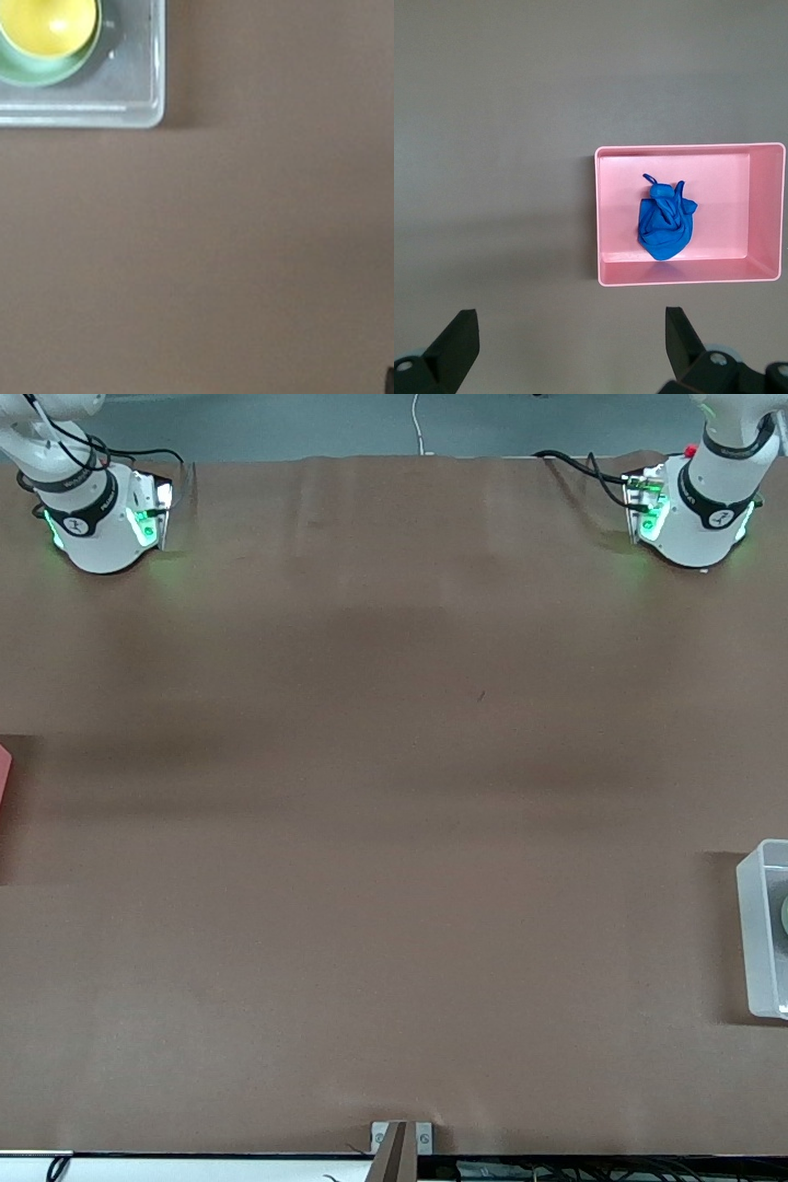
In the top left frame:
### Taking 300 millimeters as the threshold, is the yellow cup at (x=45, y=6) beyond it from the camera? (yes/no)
yes

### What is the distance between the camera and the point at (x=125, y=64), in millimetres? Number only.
622

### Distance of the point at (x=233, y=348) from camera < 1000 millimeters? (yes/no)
yes

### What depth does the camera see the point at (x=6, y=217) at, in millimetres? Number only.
642

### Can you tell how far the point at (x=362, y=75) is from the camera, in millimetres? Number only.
619

